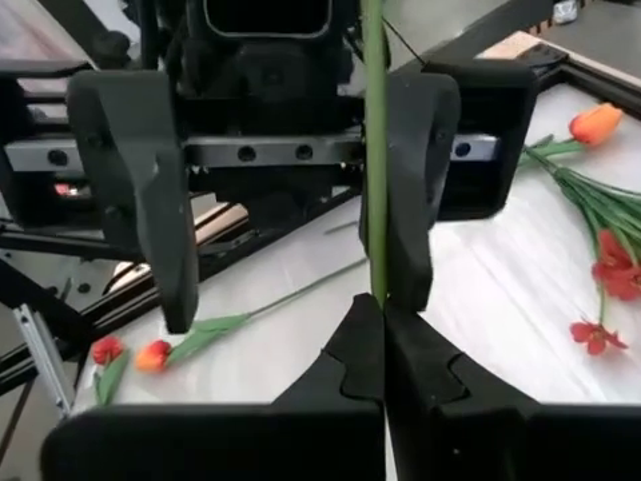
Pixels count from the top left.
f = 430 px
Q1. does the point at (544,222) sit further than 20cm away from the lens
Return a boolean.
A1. True

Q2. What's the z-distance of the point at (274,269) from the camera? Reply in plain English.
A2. About 54.6cm from the camera.

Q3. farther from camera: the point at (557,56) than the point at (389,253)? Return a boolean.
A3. True

